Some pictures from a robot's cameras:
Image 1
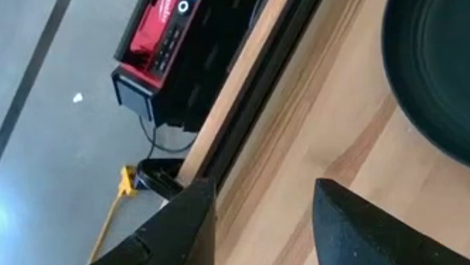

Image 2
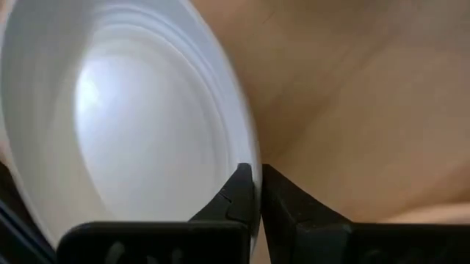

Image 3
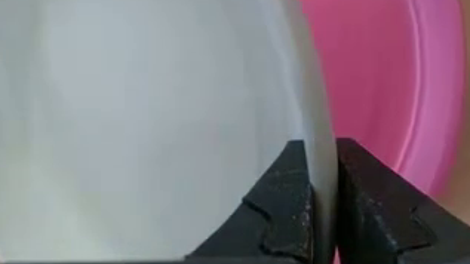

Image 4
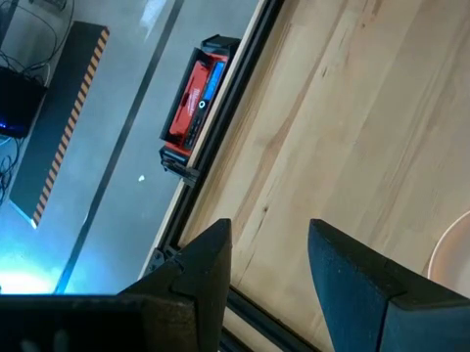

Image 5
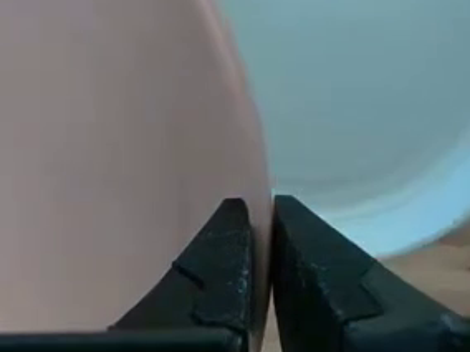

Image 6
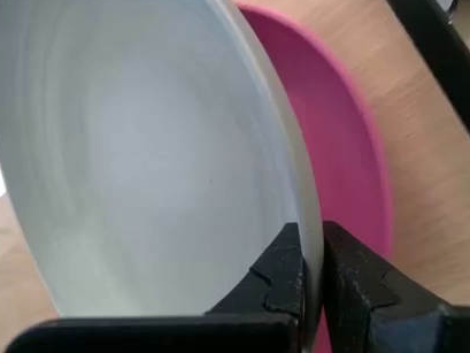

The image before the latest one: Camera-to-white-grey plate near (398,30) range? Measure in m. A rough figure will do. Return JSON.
{"value_m": 0.2}
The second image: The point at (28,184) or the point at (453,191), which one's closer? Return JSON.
{"value": "point at (453,191)"}
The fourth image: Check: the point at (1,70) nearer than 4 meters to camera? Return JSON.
{"value": true}
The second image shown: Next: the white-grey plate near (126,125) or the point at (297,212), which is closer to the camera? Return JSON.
{"value": "point at (297,212)"}
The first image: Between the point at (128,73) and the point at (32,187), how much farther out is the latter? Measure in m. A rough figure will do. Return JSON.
{"value_m": 0.7}
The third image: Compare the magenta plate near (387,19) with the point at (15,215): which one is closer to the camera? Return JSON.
{"value": "magenta plate near (387,19)"}
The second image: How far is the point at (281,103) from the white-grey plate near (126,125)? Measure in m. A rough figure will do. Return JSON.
{"value_m": 0.1}
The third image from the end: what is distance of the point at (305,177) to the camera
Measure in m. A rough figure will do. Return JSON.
{"value_m": 0.4}
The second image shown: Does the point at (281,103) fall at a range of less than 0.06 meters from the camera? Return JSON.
{"value": false}
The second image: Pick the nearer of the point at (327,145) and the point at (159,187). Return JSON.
{"value": "point at (327,145)"}
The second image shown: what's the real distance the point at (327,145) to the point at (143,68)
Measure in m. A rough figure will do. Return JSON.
{"value_m": 0.1}
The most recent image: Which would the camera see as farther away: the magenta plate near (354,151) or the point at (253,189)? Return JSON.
{"value": "magenta plate near (354,151)"}
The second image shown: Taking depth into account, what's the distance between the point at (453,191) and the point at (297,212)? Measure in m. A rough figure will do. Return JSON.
{"value_m": 0.1}
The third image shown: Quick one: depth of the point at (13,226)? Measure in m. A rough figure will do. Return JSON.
{"value_m": 0.2}
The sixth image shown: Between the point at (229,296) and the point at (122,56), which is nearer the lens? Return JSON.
{"value": "point at (229,296)"}
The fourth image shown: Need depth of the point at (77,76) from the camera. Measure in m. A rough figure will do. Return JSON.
{"value_m": 2.3}
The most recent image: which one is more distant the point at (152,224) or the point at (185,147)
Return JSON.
{"value": "point at (152,224)"}
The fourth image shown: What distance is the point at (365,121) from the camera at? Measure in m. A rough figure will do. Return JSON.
{"value_m": 0.4}
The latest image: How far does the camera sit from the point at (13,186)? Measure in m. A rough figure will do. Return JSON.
{"value_m": 0.2}
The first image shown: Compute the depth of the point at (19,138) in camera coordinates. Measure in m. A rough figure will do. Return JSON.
{"value_m": 1.8}
